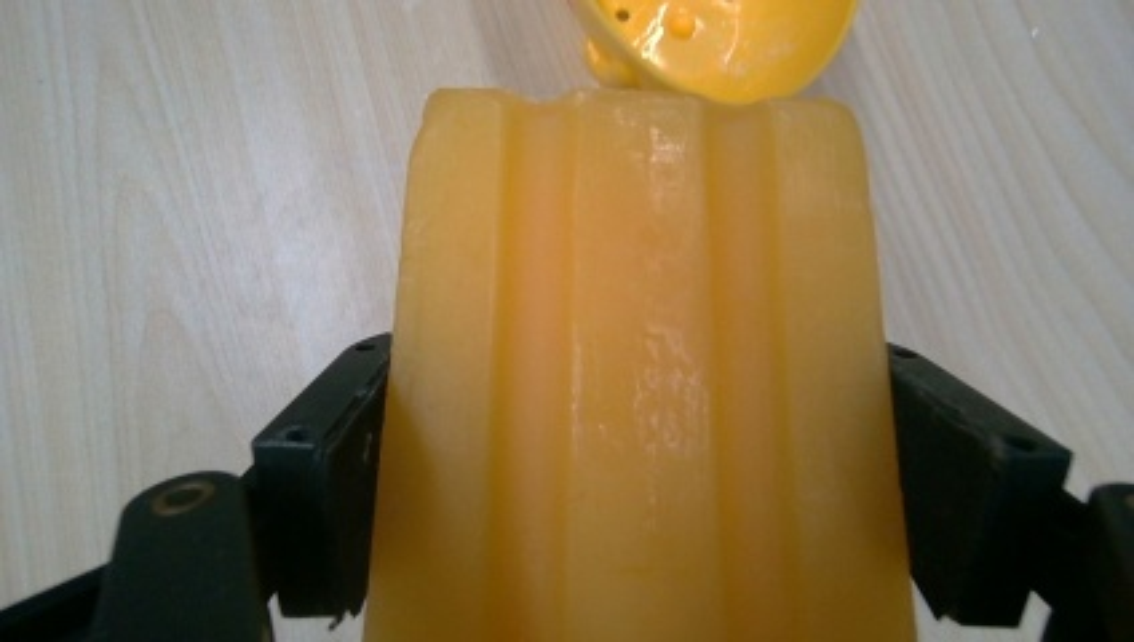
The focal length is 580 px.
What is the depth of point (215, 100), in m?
0.186
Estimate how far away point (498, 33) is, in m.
0.193
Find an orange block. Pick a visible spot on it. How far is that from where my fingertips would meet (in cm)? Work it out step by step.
Where the fingertips would meet: at (612, 354), depth ≈ 11.2 cm
Orange block: at (635, 375), depth ≈ 7.4 cm
Ahead = object depth - fingertip depth = 7.4 - 11.2 = -3.8 cm
Right of the fingertips ≈ 0.0 cm
Down from the fingertips ≈ 0.1 cm
Total distance = √(ahead² + right² + down²) = √((-3.8)² + 0.0² + 0.1²) = 3.8 cm
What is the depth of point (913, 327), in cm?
18.0
